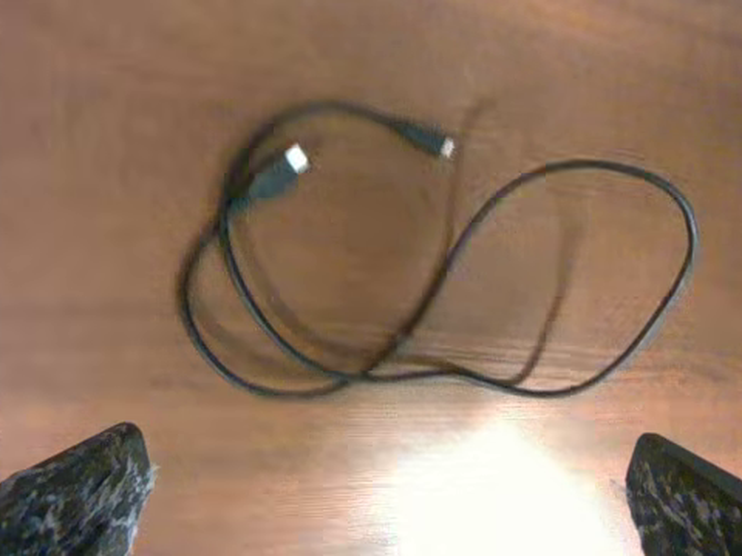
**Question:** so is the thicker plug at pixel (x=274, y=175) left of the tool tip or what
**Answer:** Yes.

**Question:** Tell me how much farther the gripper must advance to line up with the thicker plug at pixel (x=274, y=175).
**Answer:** The gripper's remaining advance to be level with the thicker plug at pixel (x=274, y=175) is 23.4 centimeters.

